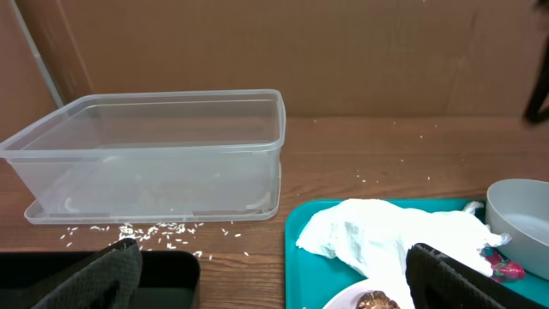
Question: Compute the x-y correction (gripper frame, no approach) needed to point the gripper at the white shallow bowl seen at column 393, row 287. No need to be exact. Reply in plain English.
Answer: To center the white shallow bowl seen at column 393, row 287 on the tool axis, the gripper moves 4 in right and 5 in down.

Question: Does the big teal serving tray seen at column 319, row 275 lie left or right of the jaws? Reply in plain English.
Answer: Relative to the gripper, the big teal serving tray is on the right.

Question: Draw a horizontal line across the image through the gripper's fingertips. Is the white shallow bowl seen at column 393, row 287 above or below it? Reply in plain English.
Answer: The white shallow bowl seen at column 393, row 287 appears below the gripper's fingertips in the image.

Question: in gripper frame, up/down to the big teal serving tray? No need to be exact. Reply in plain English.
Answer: To line the gripper up with the big teal serving tray in its own frame, it must move 6 in down.

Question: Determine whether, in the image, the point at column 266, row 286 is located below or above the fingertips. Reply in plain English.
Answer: In the image, the point at column 266, row 286 is below the fingertips.

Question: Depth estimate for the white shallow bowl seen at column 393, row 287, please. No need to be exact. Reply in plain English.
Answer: The distance from the camera to the white shallow bowl seen at column 393, row 287 is 9 in.

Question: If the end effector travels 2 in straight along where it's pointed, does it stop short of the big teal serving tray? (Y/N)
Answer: Y

